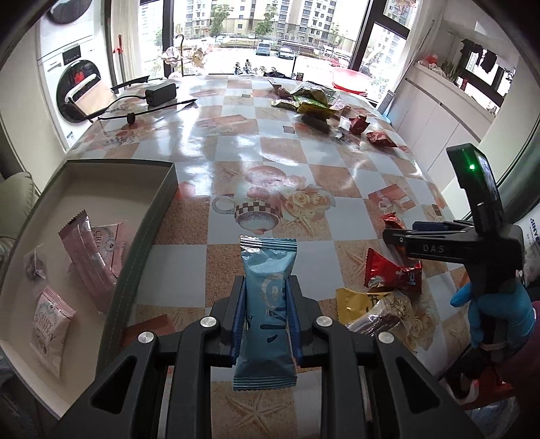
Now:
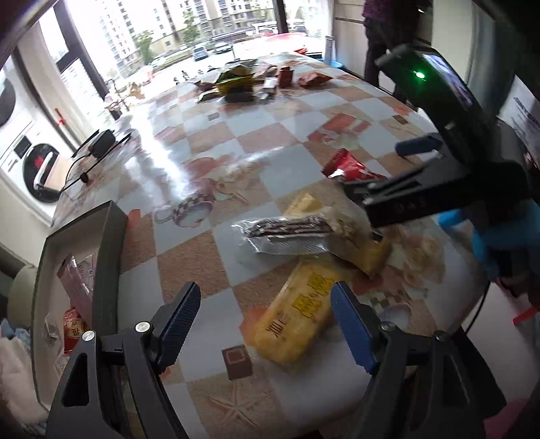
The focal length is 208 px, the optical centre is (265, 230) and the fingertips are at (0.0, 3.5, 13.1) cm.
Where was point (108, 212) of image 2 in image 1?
[167, 173]
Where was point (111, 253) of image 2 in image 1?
[155, 218]
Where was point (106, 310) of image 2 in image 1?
[131, 280]
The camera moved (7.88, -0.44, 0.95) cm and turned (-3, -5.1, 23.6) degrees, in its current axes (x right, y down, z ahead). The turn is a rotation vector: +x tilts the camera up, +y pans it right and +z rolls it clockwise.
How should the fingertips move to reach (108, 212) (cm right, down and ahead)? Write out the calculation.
Same point in image 1: (167, 173)
Lens distortion: too large to triangulate
Depth ~ 18.6 cm
Right of the camera ~ -17.8 cm
Down from the camera ~ -2.1 cm
Offset = (right, down, depth) - fingertips = (-17.8, -2.1, 18.6) - (0.0, 3.5, 13.1) = (-17.8, -5.6, 5.5) cm
Between the fingers? no
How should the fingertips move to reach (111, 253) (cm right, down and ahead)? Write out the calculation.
Same point in image 1: (155, 218)
Lens distortion: too large to triangulate
Depth ~ 17.9 cm
Right of the camera ~ -16.5 cm
Down from the camera ~ 2.4 cm
Offset = (right, down, depth) - fingertips = (-16.5, 2.4, 17.9) - (0.0, 3.5, 13.1) = (-16.5, -1.1, 4.8) cm
Between the fingers? no
